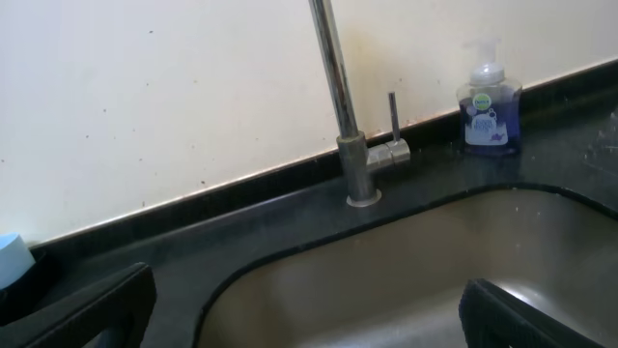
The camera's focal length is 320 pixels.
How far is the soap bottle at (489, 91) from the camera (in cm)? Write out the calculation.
Physical span ≈ 15.1 cm
Endpoints: (487, 155), (491, 44)
Apparent span = √((491 − 487)² + (155 − 44)²) = 111 px
Distance = focal length × physical span / apparent span = 320 × 15.1 / 111 = 43.5 cm
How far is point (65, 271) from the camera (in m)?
0.462
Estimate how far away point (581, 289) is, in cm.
31.2
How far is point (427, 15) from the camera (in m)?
0.435
